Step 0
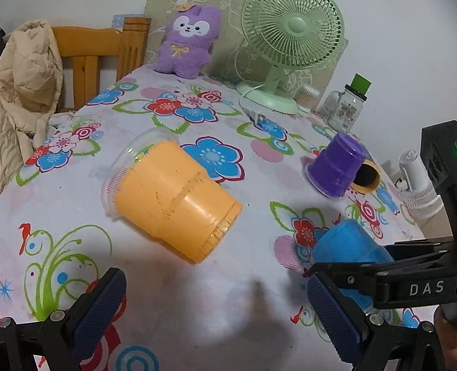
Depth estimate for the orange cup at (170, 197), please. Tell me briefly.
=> The depth of the orange cup at (170, 197) is 12.6 cm.
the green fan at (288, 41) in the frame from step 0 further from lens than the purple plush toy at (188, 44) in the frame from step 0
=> No
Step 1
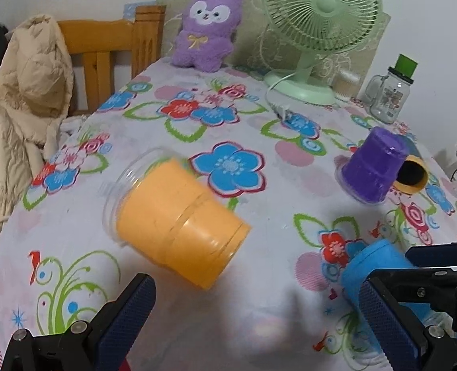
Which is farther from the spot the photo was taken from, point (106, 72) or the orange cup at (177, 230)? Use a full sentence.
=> In terms of distance to the camera, between point (106, 72) and the orange cup at (177, 230) the larger belongs to point (106, 72).
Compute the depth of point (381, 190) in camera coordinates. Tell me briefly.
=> The distance from the camera to point (381, 190) is 24.7 cm.
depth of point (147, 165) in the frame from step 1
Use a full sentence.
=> The range from the camera to point (147, 165) in the frame from step 1 is 14.8 cm.
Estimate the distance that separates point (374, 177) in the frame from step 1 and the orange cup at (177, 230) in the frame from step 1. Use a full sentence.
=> The real-world distance between point (374, 177) in the frame from step 1 and the orange cup at (177, 230) in the frame from step 1 is approximately 22.3 cm.
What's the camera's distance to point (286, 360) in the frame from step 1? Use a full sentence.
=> The picture puts point (286, 360) in the frame from step 1 at a depth of 13.1 cm.
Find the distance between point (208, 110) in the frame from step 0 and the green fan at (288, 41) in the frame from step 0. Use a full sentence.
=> The straight-line distance between point (208, 110) in the frame from step 0 and the green fan at (288, 41) in the frame from step 0 is 22.1 cm.
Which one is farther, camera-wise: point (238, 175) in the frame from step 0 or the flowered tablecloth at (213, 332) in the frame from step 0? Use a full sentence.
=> Between point (238, 175) in the frame from step 0 and the flowered tablecloth at (213, 332) in the frame from step 0, the one lying at greater depth is point (238, 175) in the frame from step 0.
